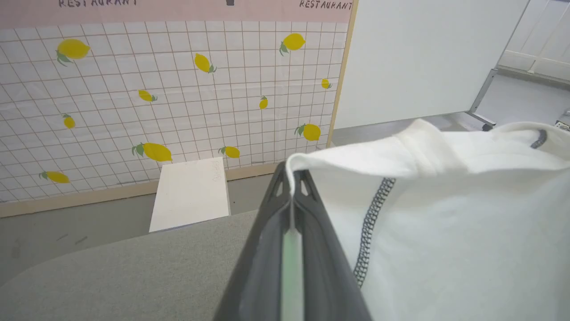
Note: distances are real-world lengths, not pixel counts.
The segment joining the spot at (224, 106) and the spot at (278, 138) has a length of 0.25 metres.
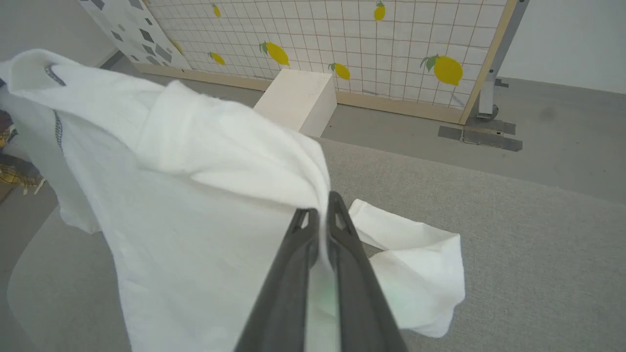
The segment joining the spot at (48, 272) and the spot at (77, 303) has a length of 0.12 metres.
